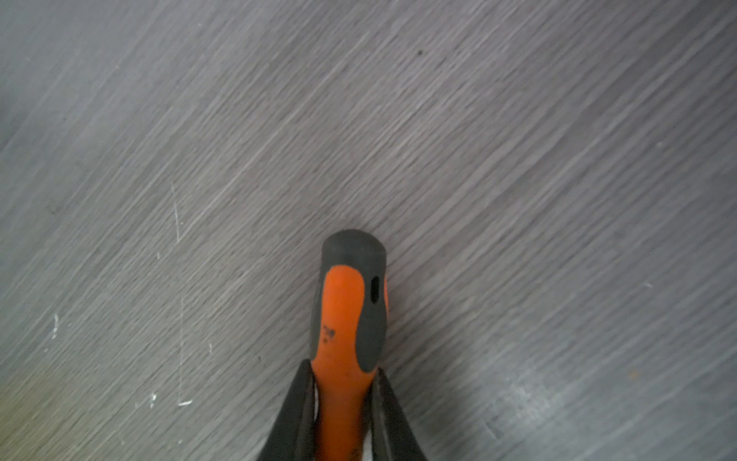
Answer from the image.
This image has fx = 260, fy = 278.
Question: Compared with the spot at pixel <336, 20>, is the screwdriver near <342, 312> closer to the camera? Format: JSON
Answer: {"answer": true}

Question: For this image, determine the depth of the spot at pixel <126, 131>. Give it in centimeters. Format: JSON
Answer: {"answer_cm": 13.2}

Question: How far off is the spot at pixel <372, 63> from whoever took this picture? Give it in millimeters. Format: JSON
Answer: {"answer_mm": 105}

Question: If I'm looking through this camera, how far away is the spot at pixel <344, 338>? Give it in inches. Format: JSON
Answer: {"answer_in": 3.0}

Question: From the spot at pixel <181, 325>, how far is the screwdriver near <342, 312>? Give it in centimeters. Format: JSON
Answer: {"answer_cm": 8.5}

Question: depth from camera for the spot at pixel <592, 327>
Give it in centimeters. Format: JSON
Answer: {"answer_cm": 8.1}

